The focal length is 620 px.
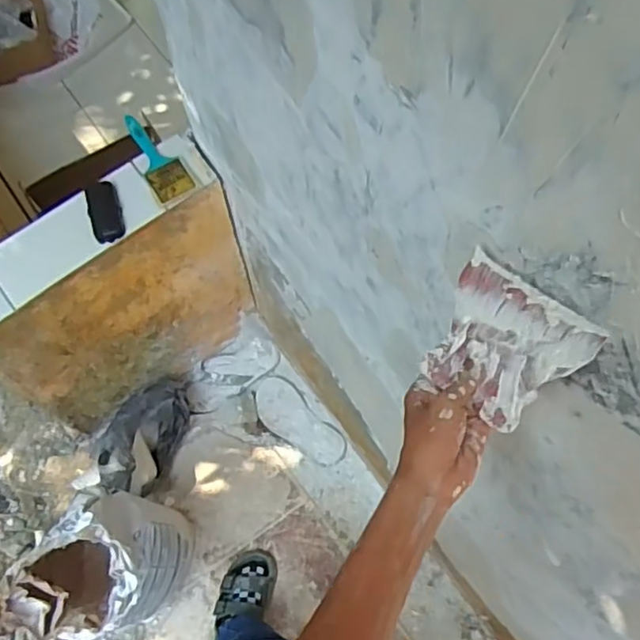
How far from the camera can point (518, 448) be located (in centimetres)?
68.5

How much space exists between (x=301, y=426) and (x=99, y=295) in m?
0.602

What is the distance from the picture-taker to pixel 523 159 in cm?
43.0

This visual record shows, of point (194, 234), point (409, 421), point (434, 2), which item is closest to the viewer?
point (434, 2)

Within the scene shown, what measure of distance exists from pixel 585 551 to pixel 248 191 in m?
0.727

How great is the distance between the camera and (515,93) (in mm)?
406

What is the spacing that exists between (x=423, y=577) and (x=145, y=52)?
5.665ft

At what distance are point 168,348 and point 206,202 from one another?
0.449m

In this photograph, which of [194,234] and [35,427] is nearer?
[194,234]

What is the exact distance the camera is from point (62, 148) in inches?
81.22

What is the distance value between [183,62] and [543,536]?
832mm

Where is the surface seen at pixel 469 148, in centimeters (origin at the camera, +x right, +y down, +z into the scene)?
(11.1, -12.2, 47.6)

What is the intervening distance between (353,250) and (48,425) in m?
1.175

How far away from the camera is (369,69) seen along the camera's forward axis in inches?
21.36

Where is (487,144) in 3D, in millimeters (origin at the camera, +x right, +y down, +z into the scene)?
(119, -120, 455)

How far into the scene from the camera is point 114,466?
4.521 ft

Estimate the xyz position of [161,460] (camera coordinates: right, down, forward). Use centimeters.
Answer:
(-38.6, 35.4, 149.9)

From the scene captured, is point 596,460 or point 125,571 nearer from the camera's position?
point 596,460

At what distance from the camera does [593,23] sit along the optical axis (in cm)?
33.2

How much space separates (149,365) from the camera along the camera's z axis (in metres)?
1.469

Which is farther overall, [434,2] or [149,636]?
[149,636]

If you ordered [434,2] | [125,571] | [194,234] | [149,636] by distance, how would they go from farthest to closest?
[149,636] → [194,234] → [125,571] → [434,2]

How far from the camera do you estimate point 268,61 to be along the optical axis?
70.3 cm
